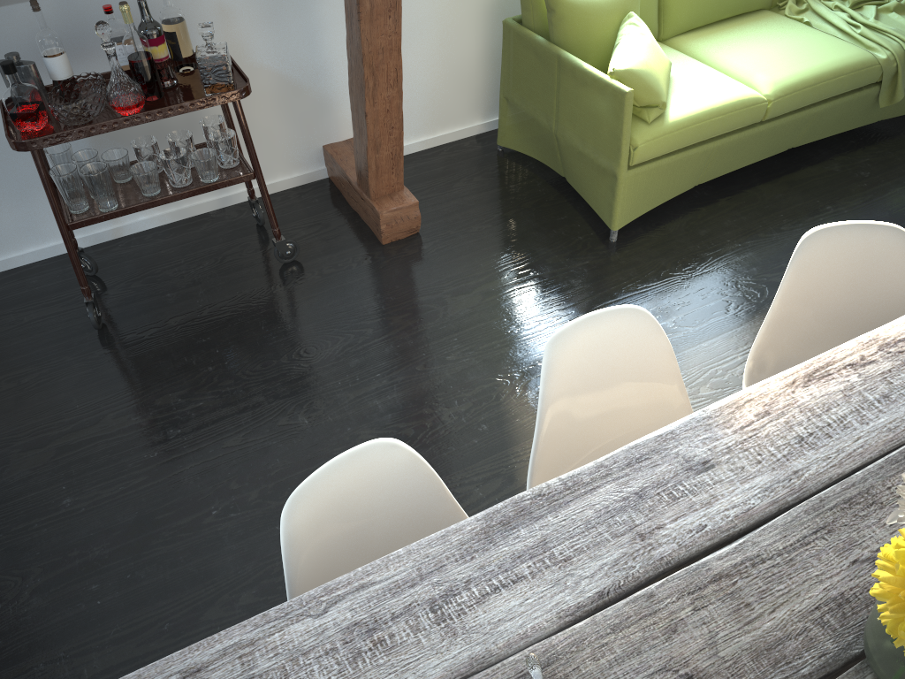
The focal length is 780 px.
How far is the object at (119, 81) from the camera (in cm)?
242.0
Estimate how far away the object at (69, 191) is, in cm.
262.6
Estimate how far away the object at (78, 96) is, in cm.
248.9
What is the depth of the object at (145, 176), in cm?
270.9
